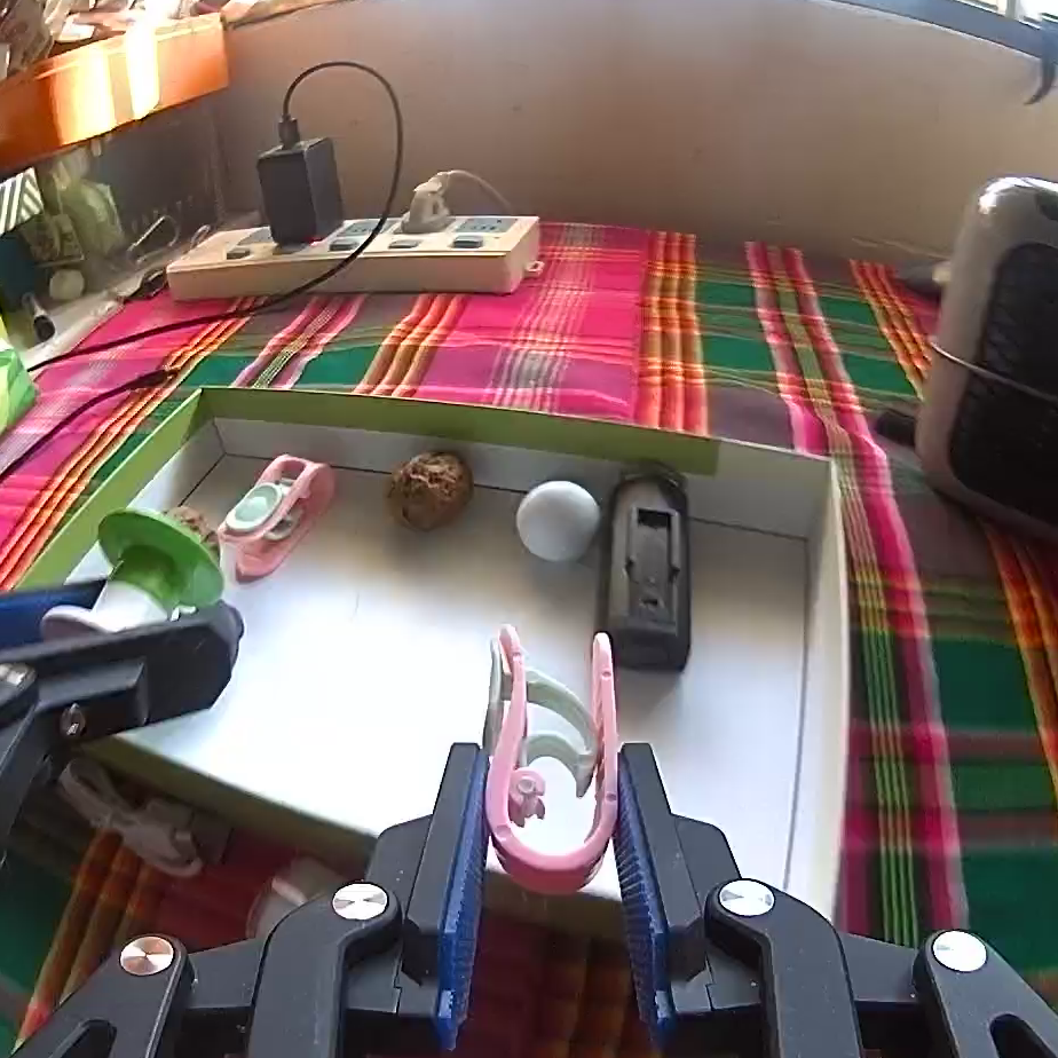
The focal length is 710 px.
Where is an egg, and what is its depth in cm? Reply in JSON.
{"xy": [557, 520], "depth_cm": 21.1}
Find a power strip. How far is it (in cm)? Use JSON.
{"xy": [487, 251], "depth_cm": 36.1}
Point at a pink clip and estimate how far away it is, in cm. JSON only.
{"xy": [290, 499], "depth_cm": 22.3}
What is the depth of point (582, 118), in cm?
44.6
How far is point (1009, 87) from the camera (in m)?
0.314
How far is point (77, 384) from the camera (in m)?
0.339
